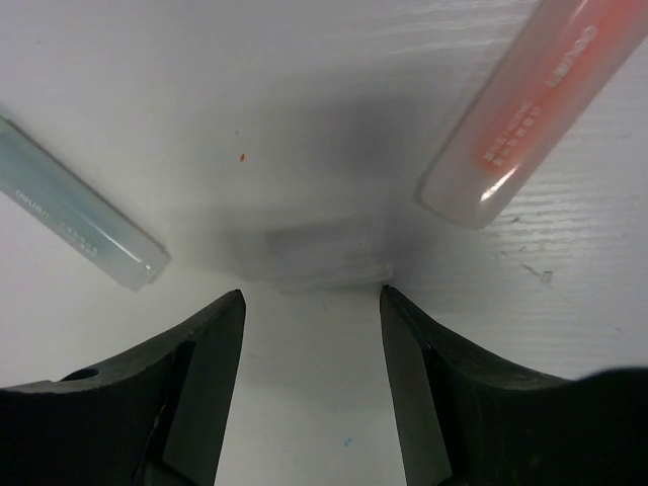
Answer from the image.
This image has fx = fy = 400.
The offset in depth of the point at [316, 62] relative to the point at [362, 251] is -0.027 metres.
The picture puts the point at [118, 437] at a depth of 0.060 metres.
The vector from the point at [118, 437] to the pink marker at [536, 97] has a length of 0.115 metres.
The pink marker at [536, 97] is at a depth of 0.101 metres.
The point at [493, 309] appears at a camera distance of 0.145 metres.
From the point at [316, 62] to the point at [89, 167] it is 0.097 metres.
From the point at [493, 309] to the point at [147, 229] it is 0.137 metres.
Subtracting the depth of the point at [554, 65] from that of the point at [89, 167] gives 0.055 metres.
